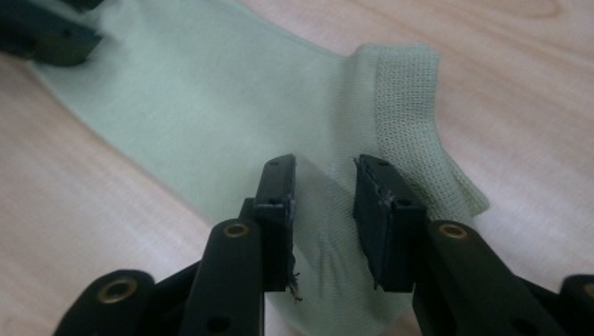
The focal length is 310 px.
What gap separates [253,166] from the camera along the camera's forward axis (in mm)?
102

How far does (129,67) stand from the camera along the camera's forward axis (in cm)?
13.1

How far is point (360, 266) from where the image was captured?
92 millimetres

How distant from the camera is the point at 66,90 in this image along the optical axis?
0.132 meters

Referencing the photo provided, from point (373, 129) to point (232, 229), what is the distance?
54 millimetres

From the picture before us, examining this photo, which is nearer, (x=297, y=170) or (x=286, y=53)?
(x=297, y=170)

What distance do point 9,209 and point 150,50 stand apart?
0.086 metres

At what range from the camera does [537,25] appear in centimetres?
12.5

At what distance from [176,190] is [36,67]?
3.45 inches

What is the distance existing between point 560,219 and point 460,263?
7.9 centimetres

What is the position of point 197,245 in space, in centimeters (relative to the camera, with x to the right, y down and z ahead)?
(-3.7, 2.9, 11.5)

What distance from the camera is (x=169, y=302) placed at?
2.42 inches

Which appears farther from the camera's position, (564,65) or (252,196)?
(564,65)

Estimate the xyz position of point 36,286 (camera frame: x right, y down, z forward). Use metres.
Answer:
(-0.098, 0.045, 0.115)

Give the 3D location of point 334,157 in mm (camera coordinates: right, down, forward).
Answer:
(12, -3, 100)

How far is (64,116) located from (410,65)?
0.140 metres

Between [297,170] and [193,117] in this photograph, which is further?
[193,117]

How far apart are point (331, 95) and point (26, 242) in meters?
0.133

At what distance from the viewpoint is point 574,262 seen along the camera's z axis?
0.106 meters

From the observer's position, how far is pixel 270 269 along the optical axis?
7.6 centimetres

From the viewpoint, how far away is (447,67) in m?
0.124
